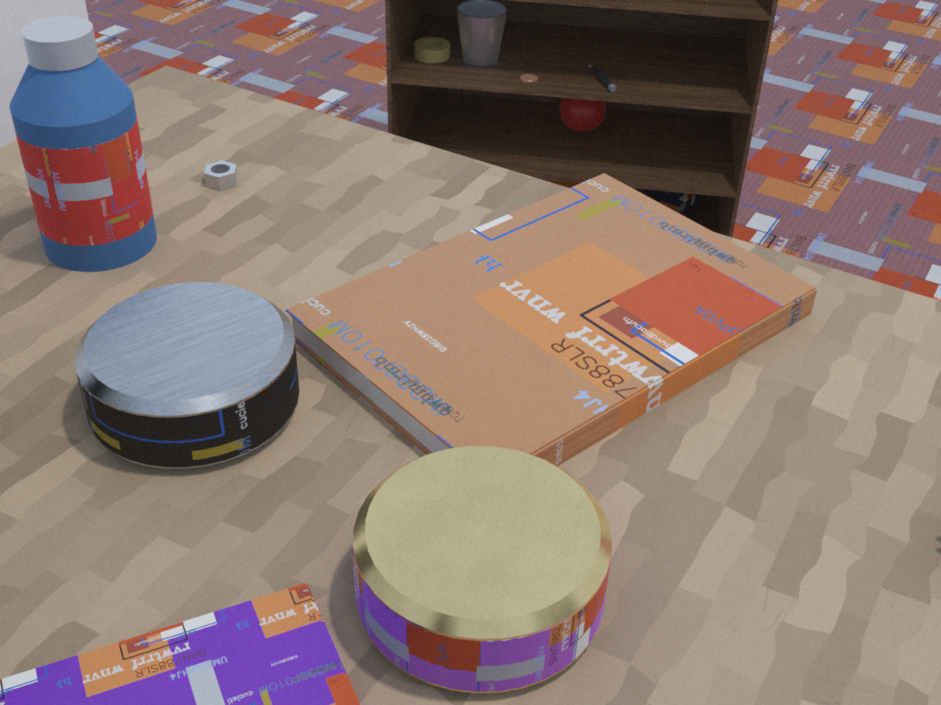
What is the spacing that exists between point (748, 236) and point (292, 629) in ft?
6.062

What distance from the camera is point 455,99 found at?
189.8cm

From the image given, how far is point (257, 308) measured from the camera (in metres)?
0.464

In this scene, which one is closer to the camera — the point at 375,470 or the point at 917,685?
the point at 917,685

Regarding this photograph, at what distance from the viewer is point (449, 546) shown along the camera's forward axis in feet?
1.193

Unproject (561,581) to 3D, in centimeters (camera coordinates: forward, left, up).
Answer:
(35.3, -2.8, -7.1)

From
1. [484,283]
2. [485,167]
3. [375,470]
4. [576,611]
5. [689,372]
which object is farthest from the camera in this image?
[485,167]

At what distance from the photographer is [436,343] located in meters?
0.481

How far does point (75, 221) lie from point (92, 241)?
0.041 feet

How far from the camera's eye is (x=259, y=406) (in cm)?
43.3

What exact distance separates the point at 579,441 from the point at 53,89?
274mm

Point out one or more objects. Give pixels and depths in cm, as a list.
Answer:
- can (481, 569): 35.6 cm
- nut (220, 175): 60.2 cm

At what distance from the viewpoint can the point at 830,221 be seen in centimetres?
214.8

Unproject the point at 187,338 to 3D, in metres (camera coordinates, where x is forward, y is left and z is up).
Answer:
(0.447, 0.111, 0.006)

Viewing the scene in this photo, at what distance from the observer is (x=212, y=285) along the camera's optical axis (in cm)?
47.6

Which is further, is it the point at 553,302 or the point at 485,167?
the point at 485,167

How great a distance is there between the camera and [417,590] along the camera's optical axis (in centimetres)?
34.9

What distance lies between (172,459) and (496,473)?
0.128 meters
